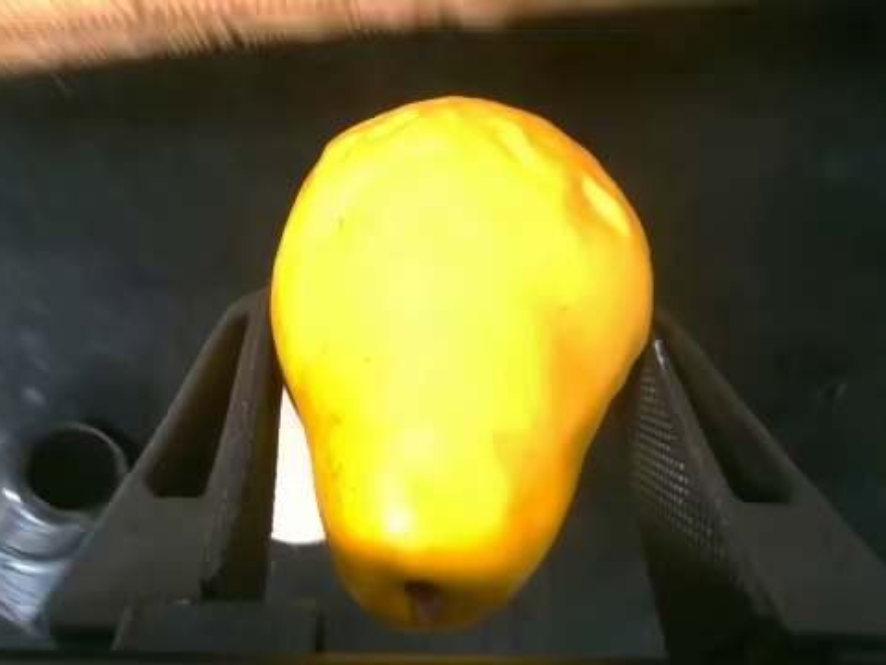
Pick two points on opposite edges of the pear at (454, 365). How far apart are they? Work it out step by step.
Real span ≈ 6.1 cm
Opposite edges: (272, 280), (595, 431)
Span in the image = √((595 − 272)² + (431 − 280)²) = 357 px
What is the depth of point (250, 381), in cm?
10.5
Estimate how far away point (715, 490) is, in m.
0.088
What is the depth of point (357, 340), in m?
0.091
